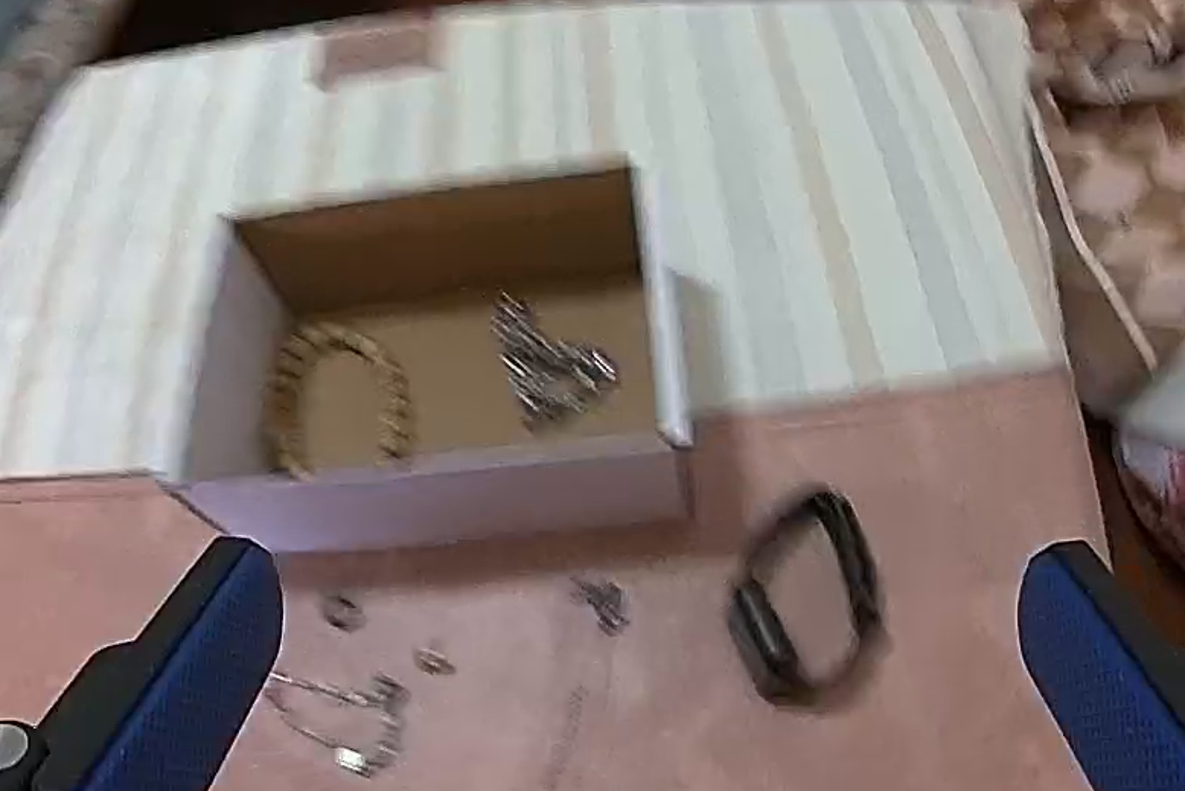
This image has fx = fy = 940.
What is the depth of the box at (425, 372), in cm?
36.1
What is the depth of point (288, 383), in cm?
38.4
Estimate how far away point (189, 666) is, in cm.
8.1
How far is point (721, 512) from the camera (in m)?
0.342
